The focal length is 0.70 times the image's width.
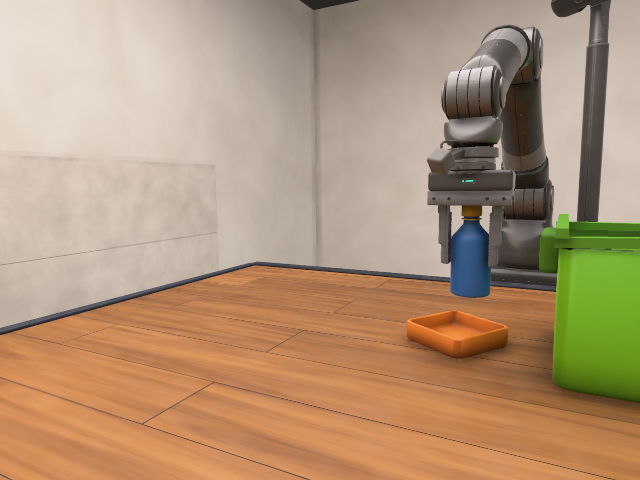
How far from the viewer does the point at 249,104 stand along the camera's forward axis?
101.28 inches

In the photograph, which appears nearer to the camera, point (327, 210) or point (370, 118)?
point (370, 118)

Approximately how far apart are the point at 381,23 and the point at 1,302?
8.597 feet

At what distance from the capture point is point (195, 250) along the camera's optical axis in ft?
7.33

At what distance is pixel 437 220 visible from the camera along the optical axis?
2.94 m

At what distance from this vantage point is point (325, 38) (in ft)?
10.34

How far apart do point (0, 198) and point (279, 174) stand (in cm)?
165.0

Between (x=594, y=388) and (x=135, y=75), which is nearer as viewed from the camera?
(x=594, y=388)

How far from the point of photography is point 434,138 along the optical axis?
288.5 cm

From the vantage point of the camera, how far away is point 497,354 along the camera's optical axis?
0.69 meters

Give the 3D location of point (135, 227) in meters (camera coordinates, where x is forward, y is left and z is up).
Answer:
(1.911, 0.776, 0.053)

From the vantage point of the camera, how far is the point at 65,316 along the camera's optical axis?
911 mm

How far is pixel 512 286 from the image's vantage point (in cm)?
111.9

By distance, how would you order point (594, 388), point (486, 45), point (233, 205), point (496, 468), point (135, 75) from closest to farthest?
point (496, 468), point (594, 388), point (486, 45), point (135, 75), point (233, 205)

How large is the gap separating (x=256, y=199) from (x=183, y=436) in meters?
2.26

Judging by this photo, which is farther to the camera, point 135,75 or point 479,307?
point 135,75

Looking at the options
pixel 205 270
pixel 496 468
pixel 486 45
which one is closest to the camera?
pixel 496 468

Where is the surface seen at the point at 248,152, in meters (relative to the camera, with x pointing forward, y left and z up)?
(2.585, 0.407, 0.498)

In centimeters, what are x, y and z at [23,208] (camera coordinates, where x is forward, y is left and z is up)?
(150.7, 98.3, 10.4)

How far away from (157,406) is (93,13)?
1697mm

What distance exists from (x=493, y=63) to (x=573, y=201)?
226.7cm

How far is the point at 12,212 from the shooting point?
4.848 feet

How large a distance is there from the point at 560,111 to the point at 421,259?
1181mm
